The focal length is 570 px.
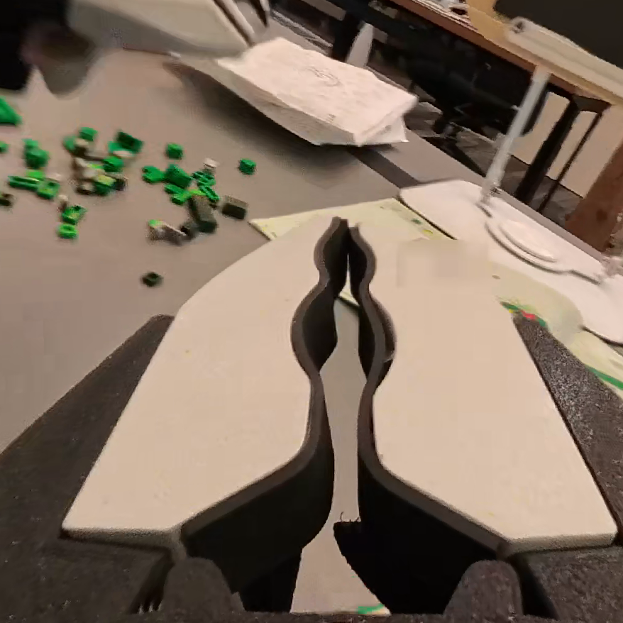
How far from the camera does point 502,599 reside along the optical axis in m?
0.058

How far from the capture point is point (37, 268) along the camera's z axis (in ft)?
0.886

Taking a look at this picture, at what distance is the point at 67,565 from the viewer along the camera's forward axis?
2.54 inches

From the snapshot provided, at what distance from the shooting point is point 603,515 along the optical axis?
0.065 meters

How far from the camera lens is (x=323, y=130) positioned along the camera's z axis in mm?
477

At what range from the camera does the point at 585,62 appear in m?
0.414

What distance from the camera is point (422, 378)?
0.275 feet

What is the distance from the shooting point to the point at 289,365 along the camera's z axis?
87mm
